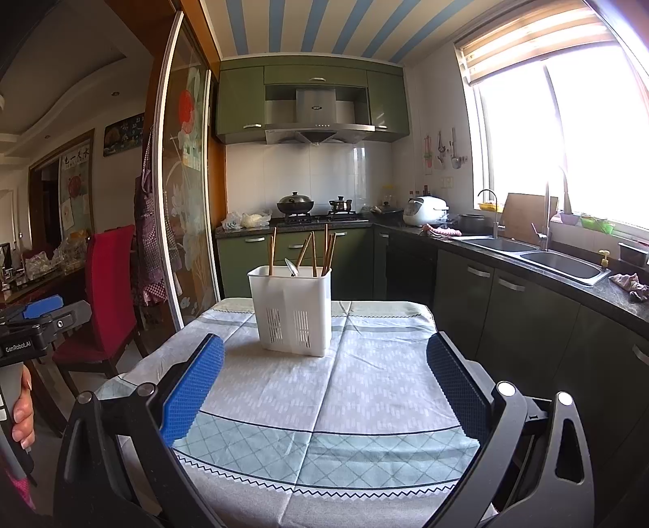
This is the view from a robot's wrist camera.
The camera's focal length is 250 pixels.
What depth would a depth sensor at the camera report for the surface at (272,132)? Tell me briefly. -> Depth: 1.806 m.
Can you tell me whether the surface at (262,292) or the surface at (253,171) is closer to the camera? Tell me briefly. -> That's the surface at (262,292).
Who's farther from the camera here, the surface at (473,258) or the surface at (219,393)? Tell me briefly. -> Probably the surface at (473,258).
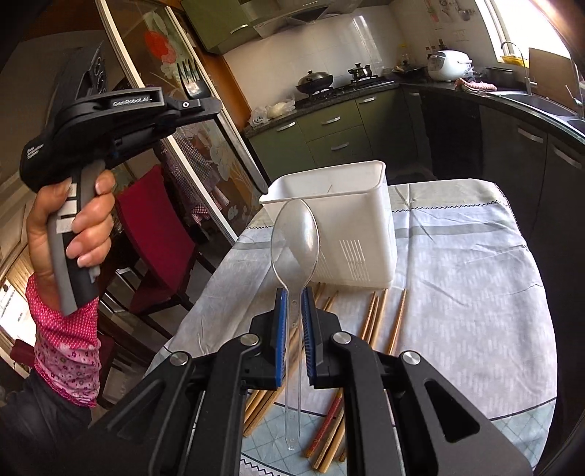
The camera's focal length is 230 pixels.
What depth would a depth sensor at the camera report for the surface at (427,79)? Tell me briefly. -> Depth: 1.025 m.
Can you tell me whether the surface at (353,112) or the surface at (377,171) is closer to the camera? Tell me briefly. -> That's the surface at (377,171).
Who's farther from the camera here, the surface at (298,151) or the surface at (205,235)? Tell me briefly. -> Probably the surface at (205,235).
